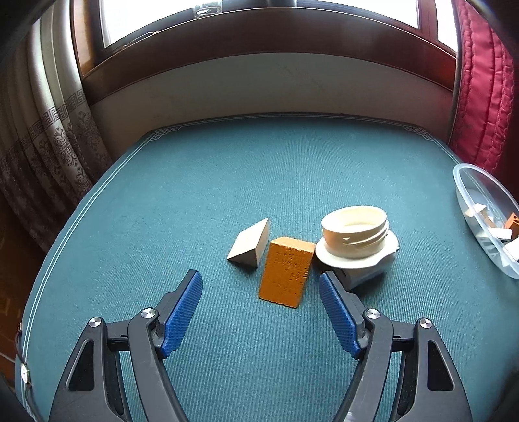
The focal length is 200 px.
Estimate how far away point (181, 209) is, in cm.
21.3
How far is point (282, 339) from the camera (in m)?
0.115
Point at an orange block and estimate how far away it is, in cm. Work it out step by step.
Position in the image: (289, 257)
Edge pixels: (265, 265), (306, 276)
Apparent span = sqrt((306 - 265)^2 + (276 - 265)^2) = 42 px
True span ≈ 2.9 cm
Distance = focal length * true span / apparent span = 200 * 2.9 / 42 = 13.8 cm
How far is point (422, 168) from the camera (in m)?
0.239
